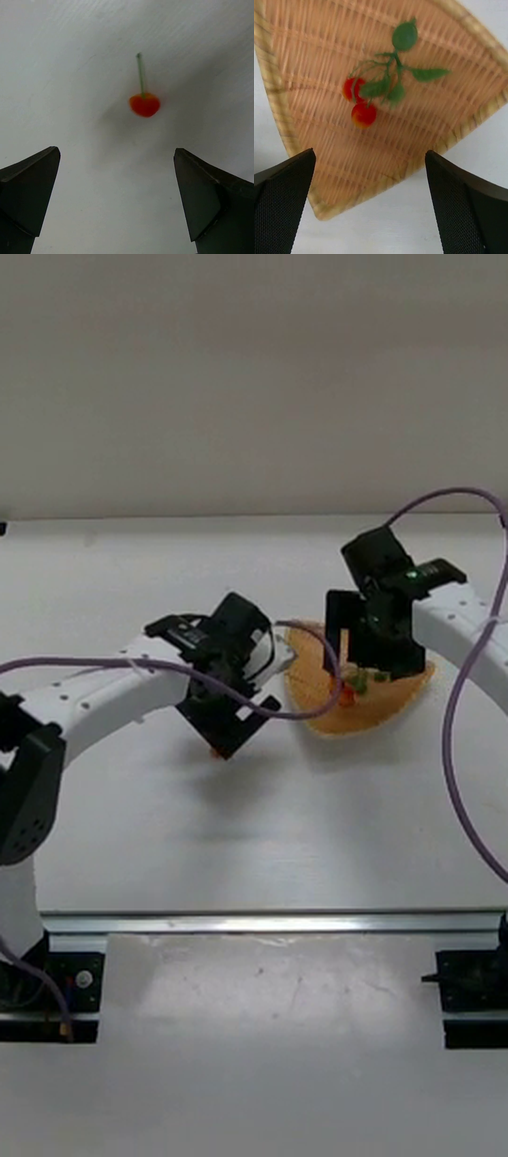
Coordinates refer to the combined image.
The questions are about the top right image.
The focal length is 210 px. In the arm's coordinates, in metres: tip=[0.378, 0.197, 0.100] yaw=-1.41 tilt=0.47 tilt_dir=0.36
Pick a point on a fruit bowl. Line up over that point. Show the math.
Fruit bowl: pixel (271, 90)
Where the gripper would land: (379, 117)
Offset right in the picture ≈ -0.096 m
Offset up in the picture ≈ 0.033 m
Picture right, in the arm's axes = (cos(yaw), sin(yaw)) = (cos(-1.41), sin(-1.41)) = (0.160, -0.987)
Picture up, in the arm's axes = (-sin(yaw), cos(yaw)) = (0.987, 0.160)
Move = offset right · picture right + offset up · picture up = -0.096 · (0.160, -0.987) + 0.033 · (0.987, 0.160) = (0.017, 0.100) m
Target = tip + move = (0.378, 0.197) + (0.017, 0.100) = (0.395, 0.297) m
Distance to move = √(0.017² + 0.100²) = 0.101 m
Lined up to begin with (within 0.02 m)? 0.101 ≥ 0.02, so no
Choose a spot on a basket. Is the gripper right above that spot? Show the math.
Basket: pixel (309, 127)
Where the gripper would land: (379, 117)
Offset right in the picture ≈ -0.070 m
Offset up in the picture ≈ -0.009 m
Picture right, in the arm's axes = (cos(yaw), sin(yaw)) = (cos(-1.41), sin(-1.41)) = (0.160, -0.987)
Picture up, in the arm's axes = (-sin(yaw), cos(yaw)) = (0.987, 0.160)
Move = offset right · picture right + offset up · picture up = -0.070 · (0.160, -0.987) + (-0.009) · (0.987, 0.160) = (-0.020, 0.068) m
Target = tip + move = (0.378, 0.197) + (-0.020, 0.068) = (0.358, 0.265) m
Distance to move = √((-0.020)² + 0.068²) = 0.071 m
Lined up (within 0.02 m)? 0.071 ≥ 0.02, so no
